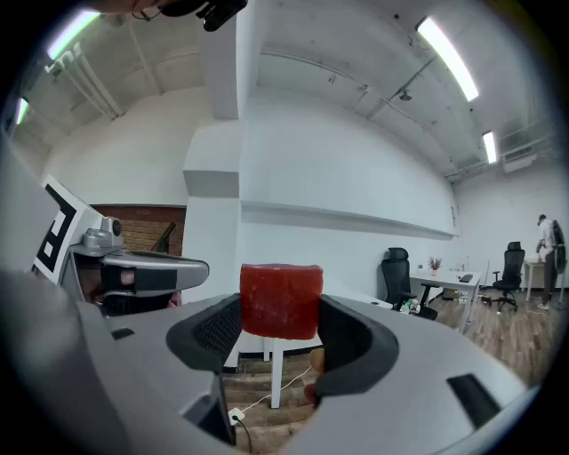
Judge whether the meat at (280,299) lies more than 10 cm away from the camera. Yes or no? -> No.
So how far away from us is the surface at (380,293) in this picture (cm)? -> Estimated at 132.0 cm.
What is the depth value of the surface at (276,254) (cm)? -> I'd say 114.2 cm.
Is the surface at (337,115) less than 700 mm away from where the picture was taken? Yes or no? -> No.
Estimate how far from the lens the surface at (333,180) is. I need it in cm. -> 117.1 cm, roughly.
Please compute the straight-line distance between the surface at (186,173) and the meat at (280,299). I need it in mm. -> Roughly 1038 mm.
